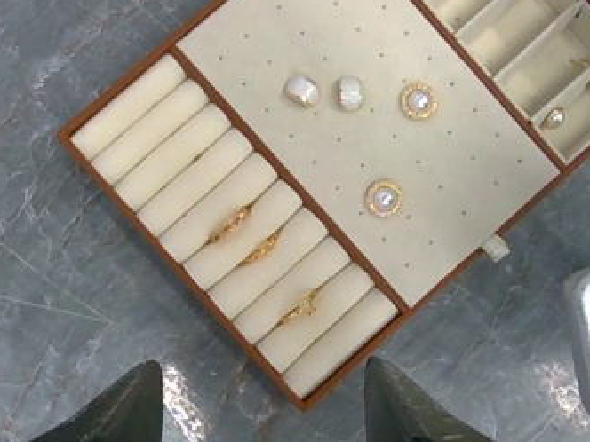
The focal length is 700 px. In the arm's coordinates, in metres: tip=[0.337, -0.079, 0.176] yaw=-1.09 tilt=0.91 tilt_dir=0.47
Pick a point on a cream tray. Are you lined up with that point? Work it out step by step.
Cream tray: pixel (246, 181)
Spot straight below the gripper: (262, 345)
Offset right in the picture ≈ -0.006 m
Offset up in the picture ≈ 0.068 m
Picture right, in the arm's axes = (cos(yaw), sin(yaw)) = (cos(-1.09), sin(-1.09)) = (0.462, -0.887)
Picture up, in the arm's axes = (-sin(yaw), cos(yaw)) = (0.887, 0.462)
Move = offset right × picture right + offset up × picture up = -0.006 × (0.462, -0.887) + 0.068 × (0.887, 0.462) = (0.058, 0.037) m
New position = tip + move = (0.337, -0.079) + (0.058, 0.037) = (0.395, -0.042) m
Length of the move = √(0.058² + 0.037²) = 0.069 m
Lined up (within 0.02 m)? 0.069 ≥ 0.02, so no
